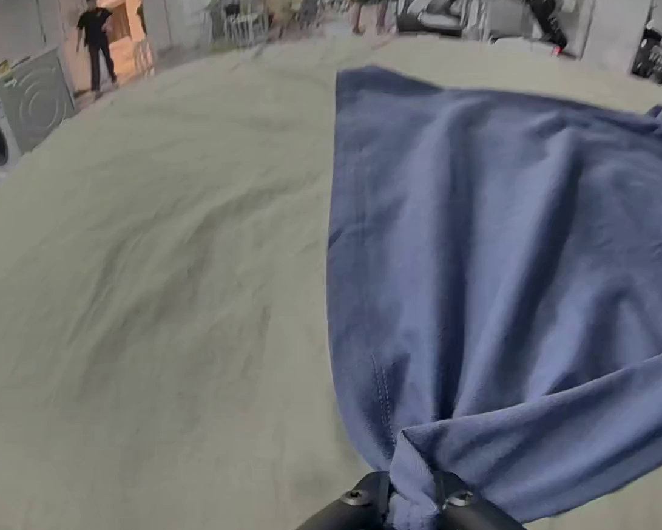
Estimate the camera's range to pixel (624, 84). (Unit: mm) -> About 614 mm from the camera.
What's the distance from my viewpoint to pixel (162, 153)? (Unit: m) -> I'd say 0.333 m.
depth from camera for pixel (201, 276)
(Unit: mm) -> Its depth is about 183 mm.
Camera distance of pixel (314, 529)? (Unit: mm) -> Estimated at 65 mm.
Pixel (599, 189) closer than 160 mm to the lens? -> No.
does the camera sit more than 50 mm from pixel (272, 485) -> Yes.
